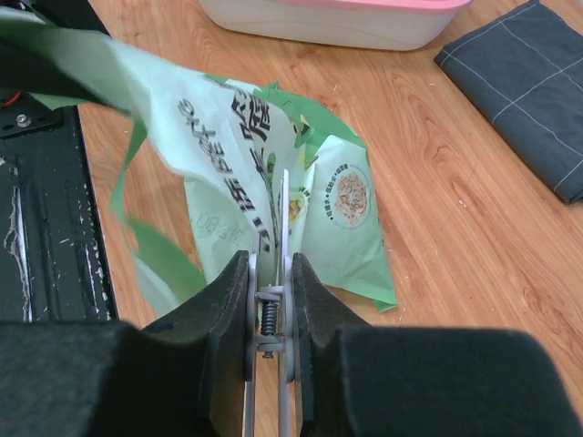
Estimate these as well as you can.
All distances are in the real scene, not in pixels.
A straight line from the spot at (275, 290) to the spot at (227, 32) would be 42.9cm long.
The spot at (275, 290) appears at a camera distance of 13.6cm.
The spot at (21, 63) and the spot at (368, 213) sit about 22.7cm from each other.
The estimated depth of the spot at (368, 213) from the camera is 27.9cm.
In this photo, of the spot at (21, 63) and the spot at (36, 143), the more distant one is the spot at (36, 143).
The real-world distance between the spot at (289, 312) and the spot at (36, 143) is approximately 39.0cm.
Looking through the camera, the spot at (227, 32) is about 46.0cm away.
Looking at the spot at (126, 58) and the spot at (289, 312), what sits nearer the lens is the spot at (289, 312).
